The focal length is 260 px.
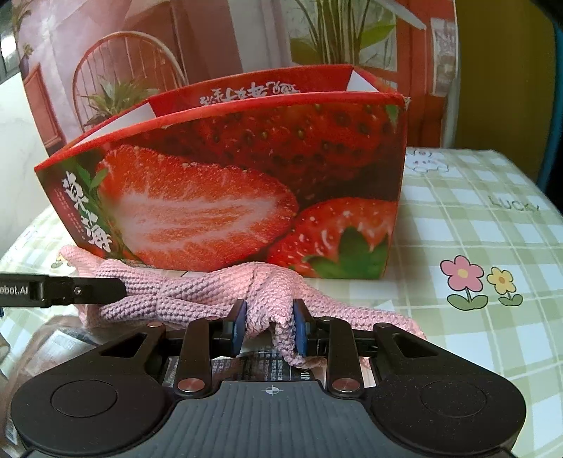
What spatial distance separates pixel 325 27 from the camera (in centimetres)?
31.9

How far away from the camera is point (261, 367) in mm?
127

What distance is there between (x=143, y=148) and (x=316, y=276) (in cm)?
14.6

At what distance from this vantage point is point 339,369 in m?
0.063

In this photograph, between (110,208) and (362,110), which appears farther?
(110,208)

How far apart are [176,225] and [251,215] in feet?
0.190

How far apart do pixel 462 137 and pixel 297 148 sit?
1.476 ft

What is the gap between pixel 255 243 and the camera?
17.6cm

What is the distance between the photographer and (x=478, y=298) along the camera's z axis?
14.7 centimetres

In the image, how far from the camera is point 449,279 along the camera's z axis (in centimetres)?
16.6

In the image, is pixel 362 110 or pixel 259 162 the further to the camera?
pixel 259 162

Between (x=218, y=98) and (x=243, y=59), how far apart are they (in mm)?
157

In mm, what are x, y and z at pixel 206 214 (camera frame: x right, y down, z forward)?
(-40, -21, 166)

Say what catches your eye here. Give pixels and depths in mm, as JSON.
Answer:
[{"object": "box", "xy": [246, 169], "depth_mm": 138}]

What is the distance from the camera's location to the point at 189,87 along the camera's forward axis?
30.6 centimetres

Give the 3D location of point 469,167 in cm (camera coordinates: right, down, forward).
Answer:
(28.9, -11.5, 28.6)

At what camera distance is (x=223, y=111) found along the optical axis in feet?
0.384

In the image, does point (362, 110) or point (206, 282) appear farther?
point (206, 282)
